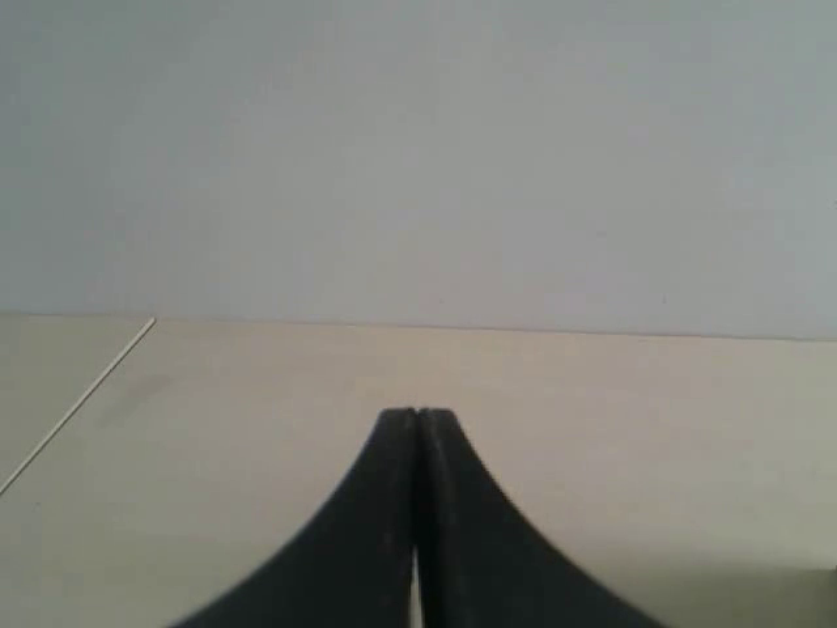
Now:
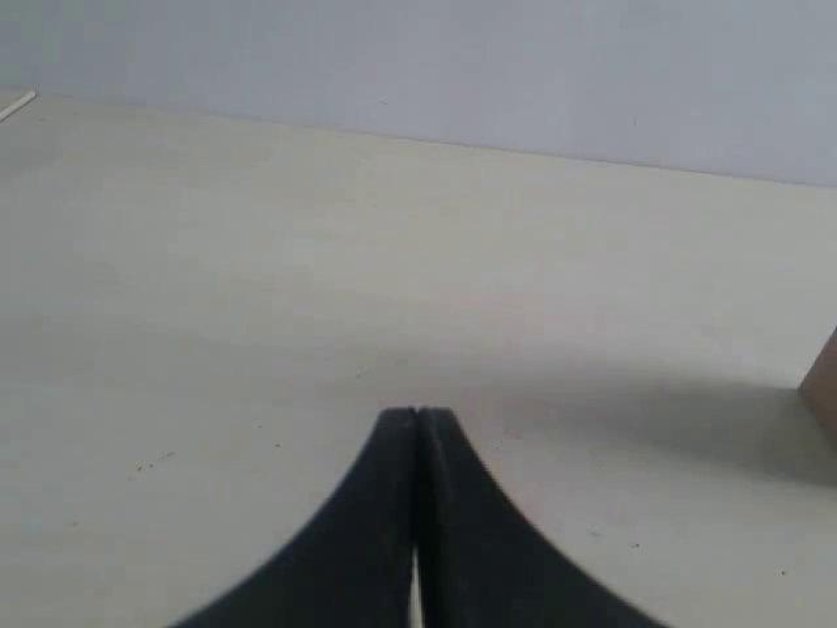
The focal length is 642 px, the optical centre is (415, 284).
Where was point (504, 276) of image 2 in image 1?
[557, 467]
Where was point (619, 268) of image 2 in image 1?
[662, 450]
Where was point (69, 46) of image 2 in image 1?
[183, 282]
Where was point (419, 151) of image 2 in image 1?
[473, 340]
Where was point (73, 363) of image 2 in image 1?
[206, 582]
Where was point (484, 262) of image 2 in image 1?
[538, 453]
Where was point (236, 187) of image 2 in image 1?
[321, 395]
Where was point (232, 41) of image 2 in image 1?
[312, 266]
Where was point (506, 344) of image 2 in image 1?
[563, 539]
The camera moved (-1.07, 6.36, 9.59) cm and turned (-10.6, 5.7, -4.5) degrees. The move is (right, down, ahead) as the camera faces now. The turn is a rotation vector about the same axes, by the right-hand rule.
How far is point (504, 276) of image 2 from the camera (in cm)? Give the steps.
In image 1: (557, 467)
Lens distortion: small
Corrected for the turn = (557, 467) rotated by (10.6, -5.7, 4.5) degrees = (478, 349)
Shift in y = 349 − 276 = 73 px
Pixels from centre = 349 − 284 = 65 px
Depth = (focal length × move down − pixels from centre × move ahead) / shift = (642 × 6.36 − 65 × 9.59) / 73 = (4083.12 − 623.35) / 73 = 3459.77 / 73 = 47.4 cm
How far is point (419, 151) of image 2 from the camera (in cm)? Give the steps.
In image 1: (473, 340)
Lens distortion: small
Corrected for the turn = (473, 340) rotated by (10.6, -5.7, 4.5) degrees = (409, 223)
Shift in y = 223 − 151 = 72 px
Pixels from centre = 223 − 284 = -61 px
Depth = (focal length × move down − pixels from centre × move ahead) / shift = (642 × 6.36 − (-61) × 9.59) / 72 = (4083.12 − (-584.99)) / 72 = 4668.11 / 72 = 64.8 cm
